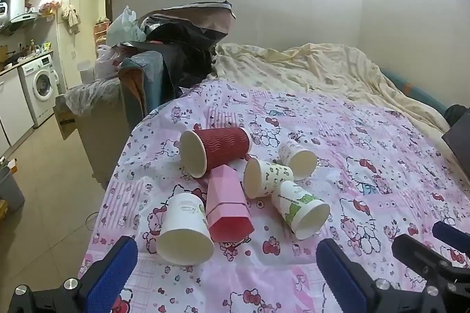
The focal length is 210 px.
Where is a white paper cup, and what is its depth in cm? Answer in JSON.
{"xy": [184, 242], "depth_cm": 23.4}
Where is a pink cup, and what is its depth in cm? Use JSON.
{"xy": [227, 214], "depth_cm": 27.4}
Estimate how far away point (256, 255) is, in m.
0.290
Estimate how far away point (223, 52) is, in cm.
130.5
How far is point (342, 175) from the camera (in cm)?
44.4
